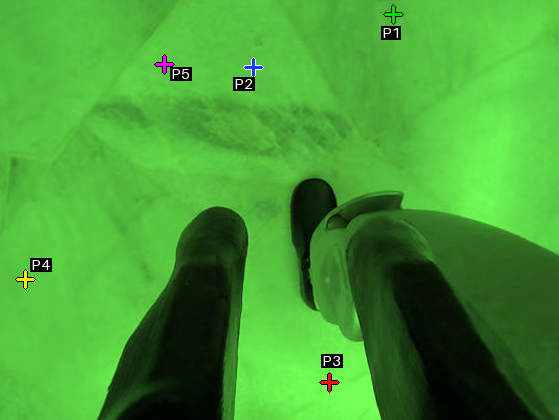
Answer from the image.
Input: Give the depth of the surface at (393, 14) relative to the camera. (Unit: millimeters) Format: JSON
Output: {"value_mm": 605}
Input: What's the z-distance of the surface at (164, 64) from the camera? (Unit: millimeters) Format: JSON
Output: {"value_mm": 602}
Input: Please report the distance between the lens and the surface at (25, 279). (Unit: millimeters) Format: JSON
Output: {"value_mm": 623}
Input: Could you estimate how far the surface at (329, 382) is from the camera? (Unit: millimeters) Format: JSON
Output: {"value_mm": 633}
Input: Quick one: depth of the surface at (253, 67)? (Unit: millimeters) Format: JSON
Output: {"value_mm": 603}
